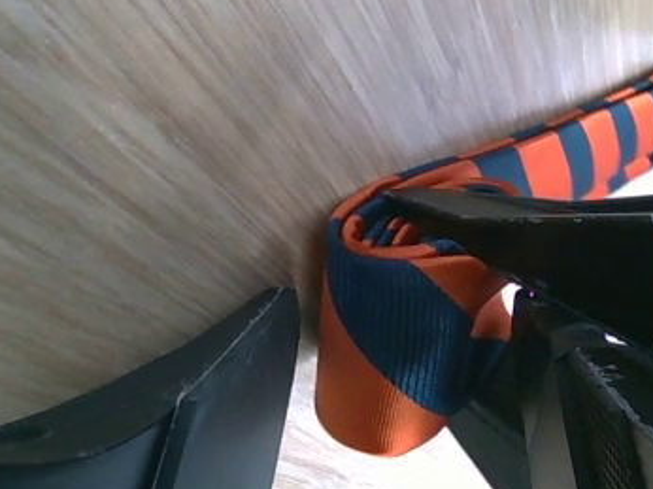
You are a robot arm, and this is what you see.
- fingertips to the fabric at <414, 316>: 1.3 centimeters
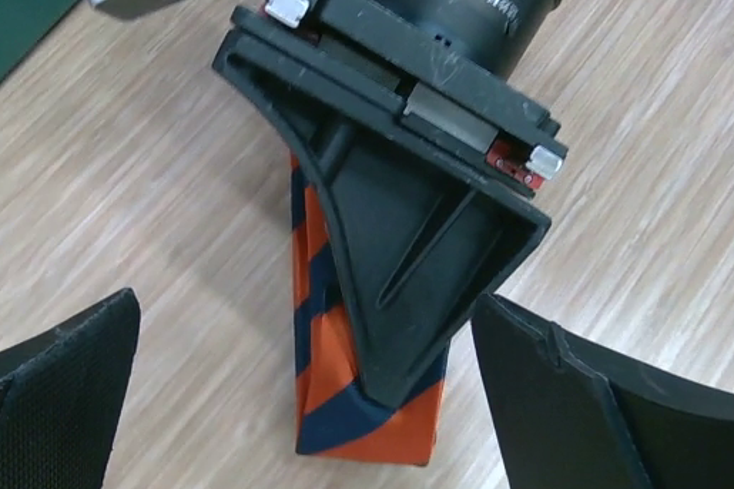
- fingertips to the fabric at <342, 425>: 6.1 centimeters
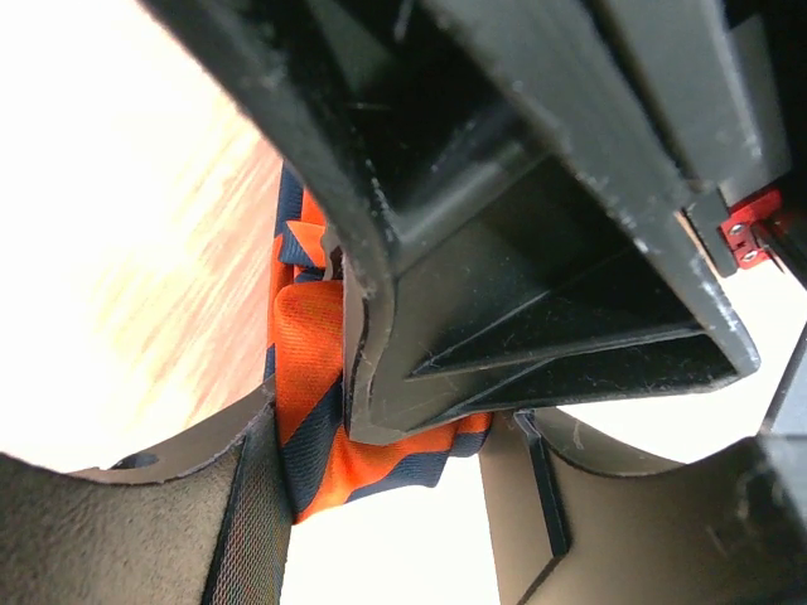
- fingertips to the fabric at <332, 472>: 4.1 centimeters
